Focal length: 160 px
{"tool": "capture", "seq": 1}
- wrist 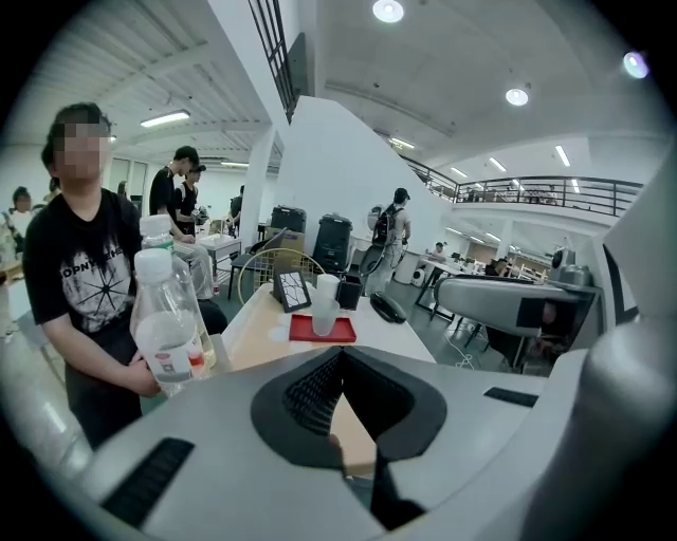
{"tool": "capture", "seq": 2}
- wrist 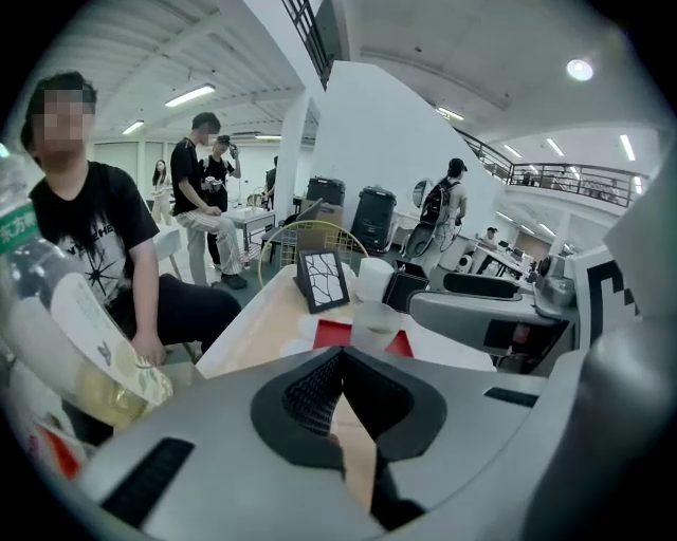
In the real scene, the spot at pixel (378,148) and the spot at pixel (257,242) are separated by 2.55 m, point to point.
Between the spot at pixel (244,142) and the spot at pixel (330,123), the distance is 3.07 m.
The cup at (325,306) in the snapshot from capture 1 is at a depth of 0.45 m.
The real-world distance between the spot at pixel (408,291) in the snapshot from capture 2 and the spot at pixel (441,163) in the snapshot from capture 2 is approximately 3.36 m.
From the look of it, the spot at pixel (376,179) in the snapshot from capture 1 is 3.06 m from the camera.
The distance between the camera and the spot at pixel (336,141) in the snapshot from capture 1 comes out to 2.67 m.
